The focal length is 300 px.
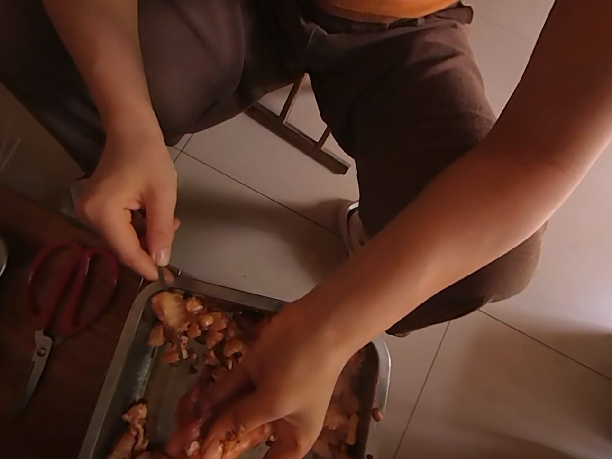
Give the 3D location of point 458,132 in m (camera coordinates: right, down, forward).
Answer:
(0.166, -0.106, 0.338)

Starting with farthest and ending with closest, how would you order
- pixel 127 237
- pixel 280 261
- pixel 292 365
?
1. pixel 280 261
2. pixel 127 237
3. pixel 292 365

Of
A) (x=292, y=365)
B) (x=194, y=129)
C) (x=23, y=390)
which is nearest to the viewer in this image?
(x=292, y=365)

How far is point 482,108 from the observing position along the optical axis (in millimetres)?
338

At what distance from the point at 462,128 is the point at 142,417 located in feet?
1.472

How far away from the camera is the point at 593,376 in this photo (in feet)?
2.679

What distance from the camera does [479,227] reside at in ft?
0.760

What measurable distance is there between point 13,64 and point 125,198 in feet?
0.860

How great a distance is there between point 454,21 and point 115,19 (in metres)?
0.400

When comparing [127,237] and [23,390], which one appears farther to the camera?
[23,390]

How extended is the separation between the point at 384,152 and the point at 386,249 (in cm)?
22.9

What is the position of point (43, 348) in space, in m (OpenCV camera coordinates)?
(-0.276, 0.126, 0.308)

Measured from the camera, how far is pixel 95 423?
267mm

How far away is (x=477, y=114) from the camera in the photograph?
33.0 centimetres

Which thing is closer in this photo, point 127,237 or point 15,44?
point 127,237

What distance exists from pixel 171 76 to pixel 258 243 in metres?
0.450

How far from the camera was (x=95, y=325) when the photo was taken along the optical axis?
0.318m

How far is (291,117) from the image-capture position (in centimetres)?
79.4

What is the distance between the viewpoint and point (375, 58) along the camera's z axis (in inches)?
15.82

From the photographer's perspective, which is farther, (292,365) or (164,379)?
(164,379)

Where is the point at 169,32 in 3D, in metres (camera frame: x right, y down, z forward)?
(-0.170, -0.245, 0.367)

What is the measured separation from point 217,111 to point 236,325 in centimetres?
39.0

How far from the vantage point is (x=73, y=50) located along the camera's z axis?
25.0 centimetres
